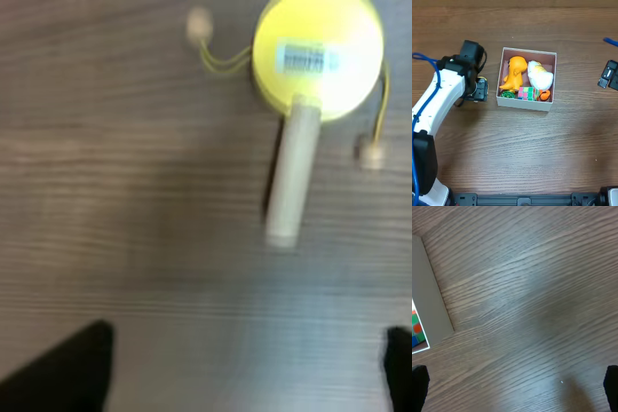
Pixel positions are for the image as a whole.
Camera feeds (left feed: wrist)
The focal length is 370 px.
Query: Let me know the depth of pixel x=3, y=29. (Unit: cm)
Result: 17
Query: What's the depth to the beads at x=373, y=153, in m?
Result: 0.15
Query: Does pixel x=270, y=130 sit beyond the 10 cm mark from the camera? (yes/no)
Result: yes
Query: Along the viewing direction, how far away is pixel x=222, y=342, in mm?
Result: 193
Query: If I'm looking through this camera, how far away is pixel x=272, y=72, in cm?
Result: 14
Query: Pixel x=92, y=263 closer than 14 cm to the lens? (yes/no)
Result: no
